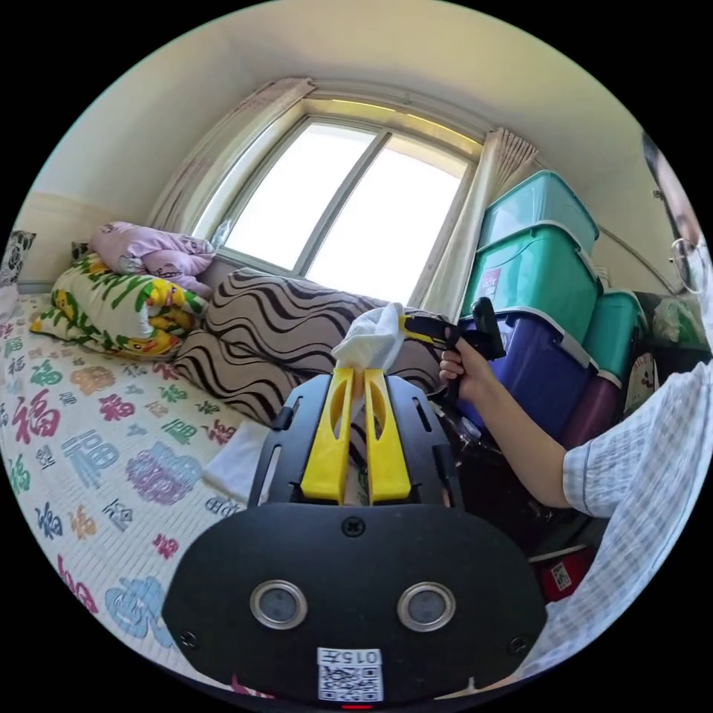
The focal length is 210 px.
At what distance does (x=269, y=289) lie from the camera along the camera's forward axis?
0.811 m

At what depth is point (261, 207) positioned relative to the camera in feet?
3.863

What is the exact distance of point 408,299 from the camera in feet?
4.171

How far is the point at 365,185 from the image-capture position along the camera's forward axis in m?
1.142

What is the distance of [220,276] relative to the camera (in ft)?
3.233

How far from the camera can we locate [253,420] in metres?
0.750

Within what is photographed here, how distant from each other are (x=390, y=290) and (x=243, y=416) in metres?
1.073

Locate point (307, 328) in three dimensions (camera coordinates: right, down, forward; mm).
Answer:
(-202, -132, 780)

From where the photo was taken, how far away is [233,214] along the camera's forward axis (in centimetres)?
116.6

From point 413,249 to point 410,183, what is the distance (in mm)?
546

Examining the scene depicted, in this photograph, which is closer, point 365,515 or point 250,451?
point 365,515

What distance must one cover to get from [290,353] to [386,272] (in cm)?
83.6

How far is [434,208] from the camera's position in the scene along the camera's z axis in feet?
3.792

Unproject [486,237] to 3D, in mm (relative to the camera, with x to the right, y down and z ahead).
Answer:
(577, -577, 756)

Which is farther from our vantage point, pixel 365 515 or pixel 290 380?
pixel 290 380

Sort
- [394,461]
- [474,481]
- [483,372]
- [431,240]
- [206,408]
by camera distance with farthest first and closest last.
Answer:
[431,240]
[206,408]
[474,481]
[483,372]
[394,461]

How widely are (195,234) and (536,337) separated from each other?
1.903 metres

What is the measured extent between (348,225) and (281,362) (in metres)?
1.010

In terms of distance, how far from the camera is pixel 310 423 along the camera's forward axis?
0.277 ft

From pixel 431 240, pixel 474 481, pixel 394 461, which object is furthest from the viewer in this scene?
pixel 431 240

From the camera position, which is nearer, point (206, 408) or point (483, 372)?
point (483, 372)

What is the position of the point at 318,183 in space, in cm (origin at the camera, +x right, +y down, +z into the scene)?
(-29.5, -127.5, 113.9)

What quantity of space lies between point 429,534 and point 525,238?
2.857ft
